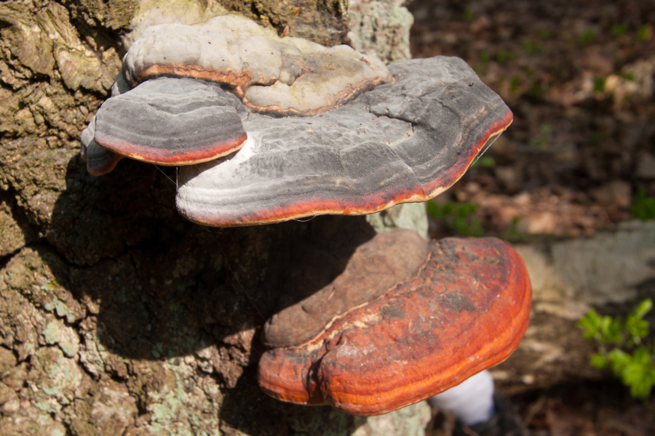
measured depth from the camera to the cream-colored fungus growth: 12.4 inches
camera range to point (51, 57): 14.1 inches
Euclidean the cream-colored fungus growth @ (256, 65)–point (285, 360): 6.7 inches
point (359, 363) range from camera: 12.3 inches
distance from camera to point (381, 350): 12.5 inches
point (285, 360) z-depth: 13.4 inches
